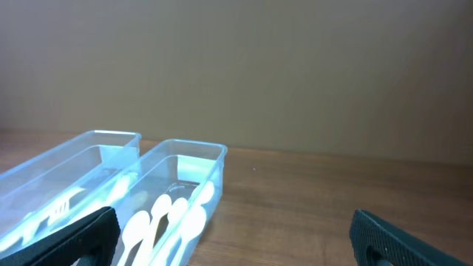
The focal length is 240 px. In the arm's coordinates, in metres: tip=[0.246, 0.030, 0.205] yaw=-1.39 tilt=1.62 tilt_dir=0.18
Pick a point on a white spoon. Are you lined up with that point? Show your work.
White spoon: pixel (161, 206)
Going straight down, the gripper lands: below the image
Gap right in the image ≈ -0.126 m
Gap up in the image ≈ 0.259 m
Image right, in the arm's axes = (cos(yaw), sin(yaw)) = (cos(-1.39), sin(-1.39)) = (0.180, -0.984)
Image up, in the arm's axes = (-sin(yaw), cos(yaw)) = (0.984, 0.180)
Move = gap right × image right + gap up × image up = -0.126 × (0.180, -0.984) + 0.259 × (0.984, 0.180) = (0.232, 0.171) m
Goal = tip + move = (0.246, 0.030) + (0.232, 0.171) = (0.478, 0.201) m
Distance to move = √(0.232² + 0.171²) = 0.288 m
Lined up (within 0.02 m)? 0.288 ≥ 0.02, so no
